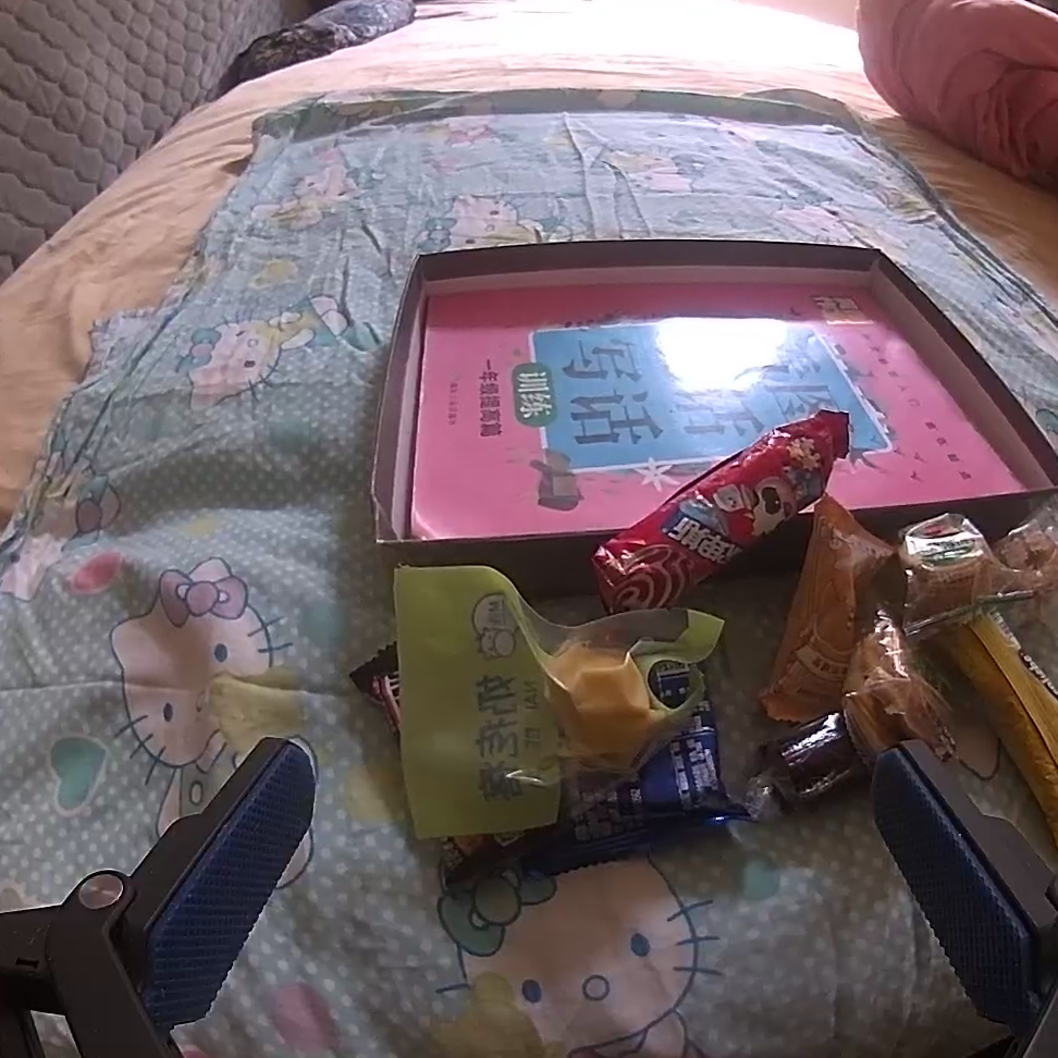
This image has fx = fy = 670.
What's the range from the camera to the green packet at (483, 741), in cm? 17.8 cm, roughly.
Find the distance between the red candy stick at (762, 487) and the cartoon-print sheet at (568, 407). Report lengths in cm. About 12.9 cm apart.
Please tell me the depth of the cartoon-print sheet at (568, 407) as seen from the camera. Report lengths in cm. I'd say 31.1 cm.
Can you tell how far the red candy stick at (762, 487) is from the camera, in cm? 21.2 cm.
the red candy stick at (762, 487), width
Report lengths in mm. I'd say 27 mm.
